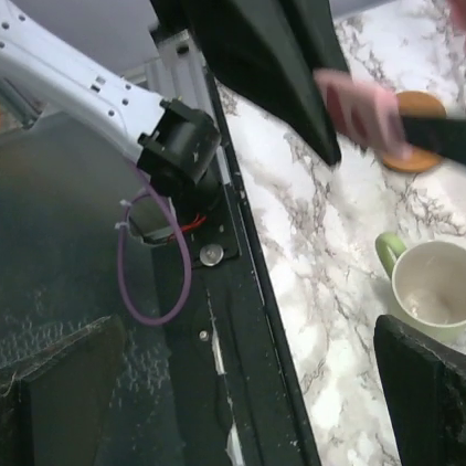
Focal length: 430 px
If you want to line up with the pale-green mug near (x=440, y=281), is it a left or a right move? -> Right.
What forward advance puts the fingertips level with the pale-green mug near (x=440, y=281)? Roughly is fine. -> 0.19 m.
